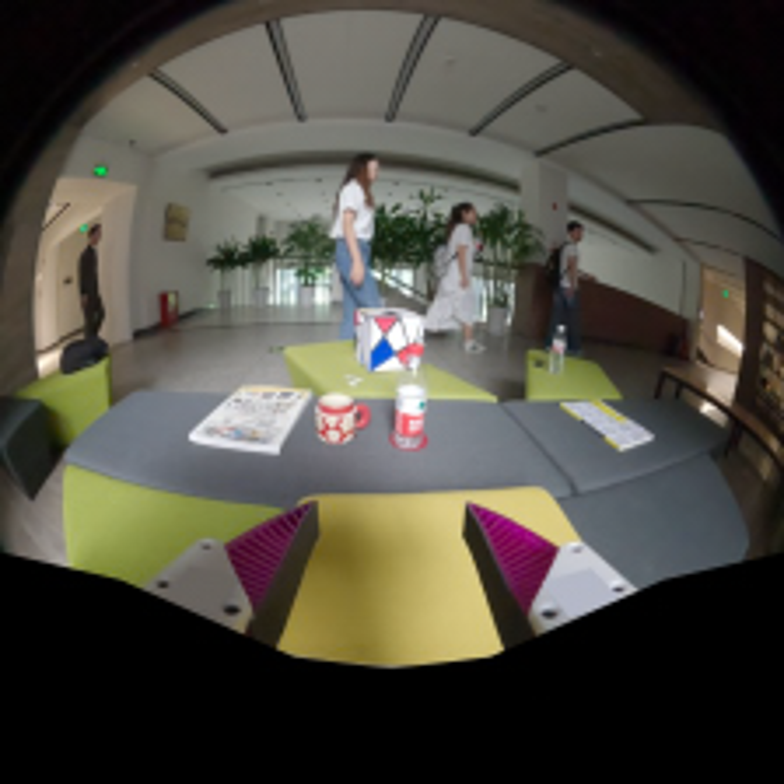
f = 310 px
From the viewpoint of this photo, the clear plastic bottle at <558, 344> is one hundred twenty-seven centimetres away.
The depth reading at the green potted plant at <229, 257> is five hundred twenty-six centimetres.
